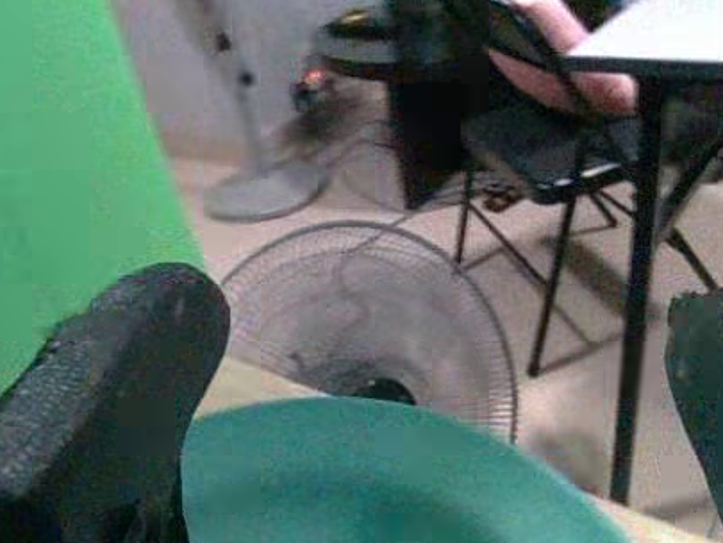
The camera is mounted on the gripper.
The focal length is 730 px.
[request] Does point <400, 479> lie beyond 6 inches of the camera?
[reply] Yes
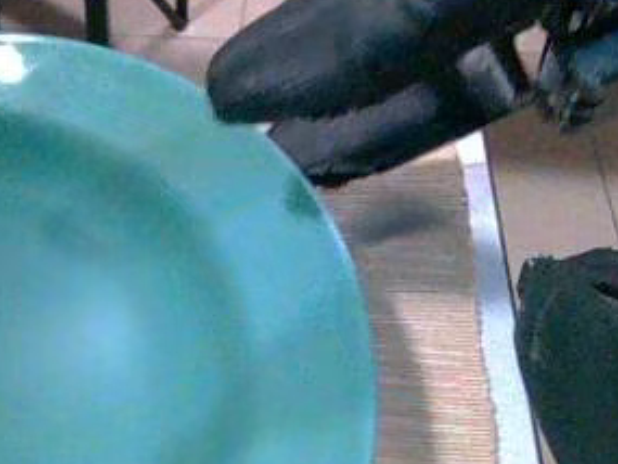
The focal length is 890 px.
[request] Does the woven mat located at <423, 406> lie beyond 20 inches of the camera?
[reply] No
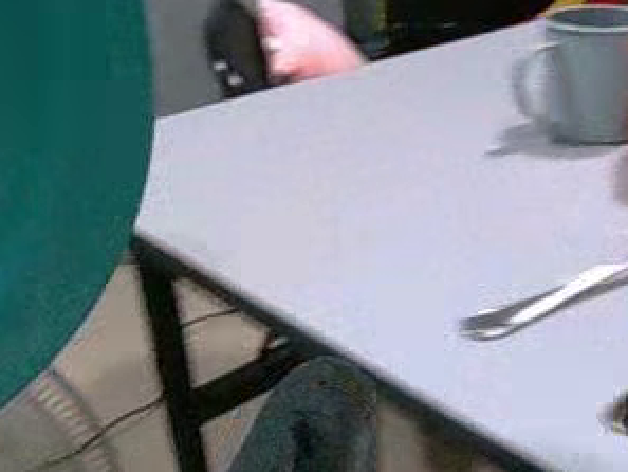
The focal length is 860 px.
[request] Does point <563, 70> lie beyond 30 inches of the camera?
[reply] No
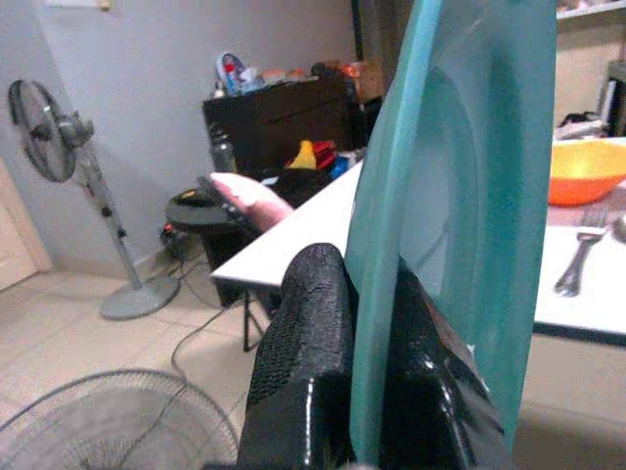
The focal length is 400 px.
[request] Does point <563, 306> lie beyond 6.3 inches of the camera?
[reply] Yes
